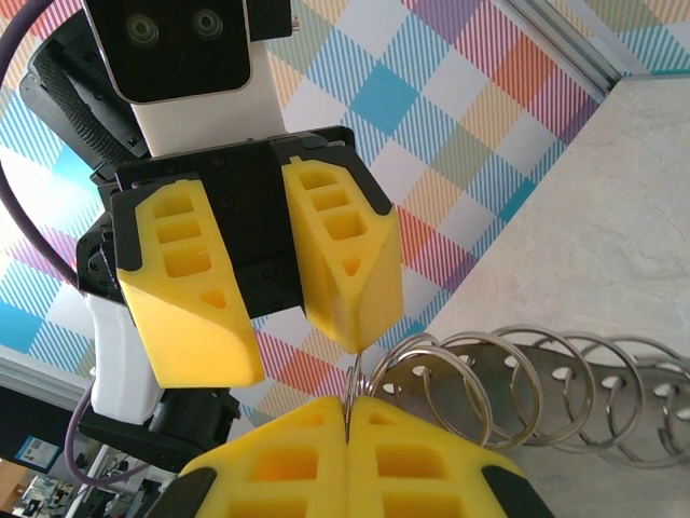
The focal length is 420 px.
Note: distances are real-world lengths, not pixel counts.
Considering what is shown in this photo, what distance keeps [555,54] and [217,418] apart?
76.5 cm

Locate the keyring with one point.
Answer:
(508, 378)

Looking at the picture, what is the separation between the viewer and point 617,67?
696mm

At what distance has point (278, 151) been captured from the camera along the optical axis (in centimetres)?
13.9

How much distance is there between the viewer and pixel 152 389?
358 millimetres

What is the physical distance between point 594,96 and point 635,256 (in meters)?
0.39

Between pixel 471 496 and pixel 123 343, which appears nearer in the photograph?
pixel 471 496

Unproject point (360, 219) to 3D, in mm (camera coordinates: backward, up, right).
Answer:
(-115, 11, 6)

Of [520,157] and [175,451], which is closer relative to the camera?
[175,451]

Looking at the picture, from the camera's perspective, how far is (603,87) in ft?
2.39

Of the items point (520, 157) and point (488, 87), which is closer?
point (488, 87)

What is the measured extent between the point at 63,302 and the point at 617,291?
34.22 inches

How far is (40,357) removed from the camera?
2.592ft

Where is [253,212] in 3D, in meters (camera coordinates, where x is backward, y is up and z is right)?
(-0.154, 0.018, -0.031)

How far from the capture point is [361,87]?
69.4 cm

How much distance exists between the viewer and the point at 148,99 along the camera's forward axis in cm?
13.4

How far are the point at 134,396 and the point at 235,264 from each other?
0.27 metres

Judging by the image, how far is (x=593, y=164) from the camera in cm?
63.9
